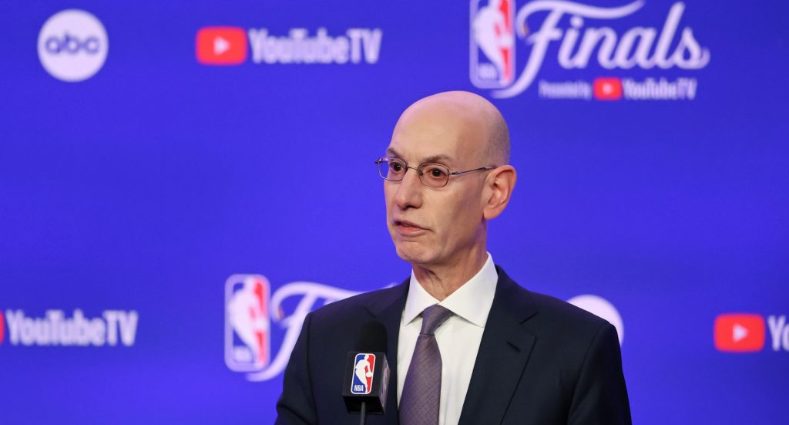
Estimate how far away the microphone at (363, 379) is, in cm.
797.9
